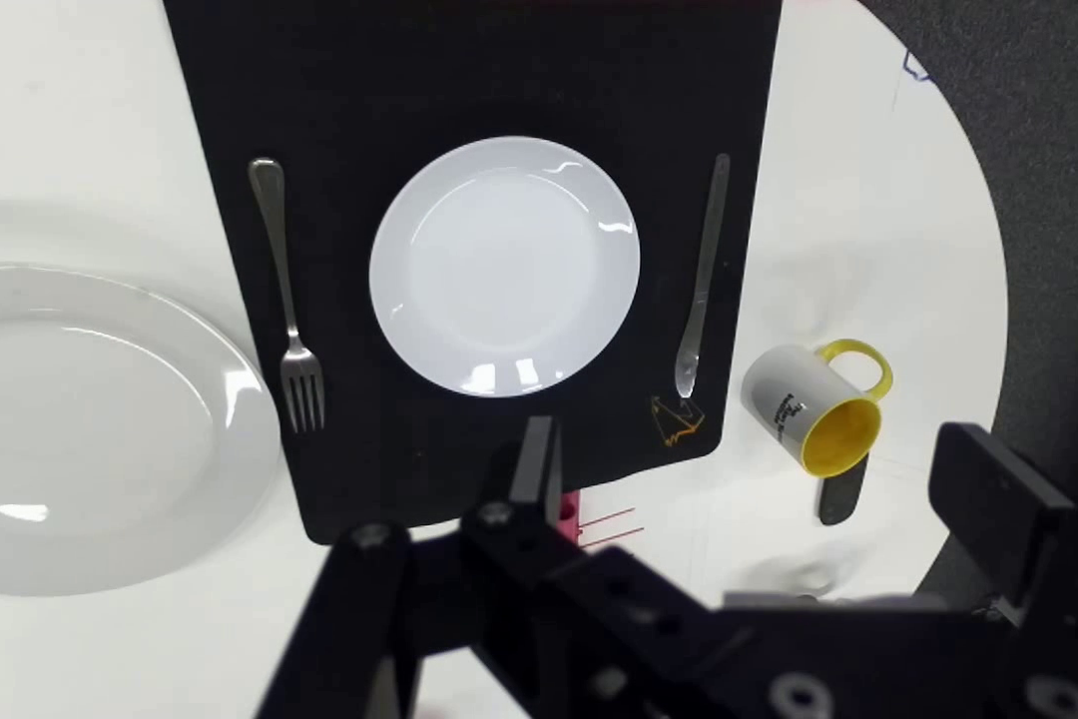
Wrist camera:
Which vertical edge of the picture, right or left, is nearest to the larger pale plate at x=91, y=438?
1) left
2) right

1) left

Scanning this image left to right, as in English, would you reach the larger pale plate at x=91, y=438 before or after the centre?
1) after
2) before

2) before

